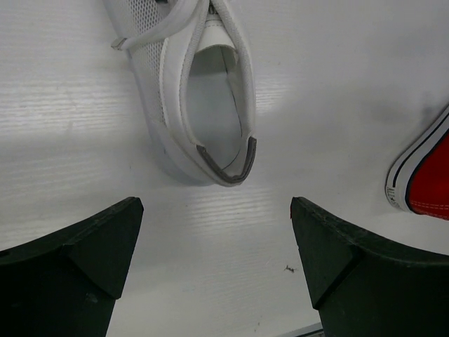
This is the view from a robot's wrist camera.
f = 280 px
If someone viewed this photo upside down, would the white sneaker at 186,45 look higher than the red sneaker at 417,189 to them?
1: yes 2: no
2
If you ran a tape measure from the lens to each object, which of the red sneaker at 417,189 or the white sneaker at 186,45 would give the smaller reading?
1: the red sneaker 2: the white sneaker
2
Two claims: the white sneaker at 186,45 is to the left of the red sneaker at 417,189, or the white sneaker at 186,45 is to the right of the red sneaker at 417,189, from the camera's view. Which direction appears in the false claim: right or left?
1: right 2: left
1
Swinging the camera left or right: which one points it more at the red sneaker at 417,189?
1: right 2: left
1
With one ping from a sonar on the camera, would it pick up the echo off the white sneaker at 186,45 after the one off the red sneaker at 417,189?
1: no 2: yes
1
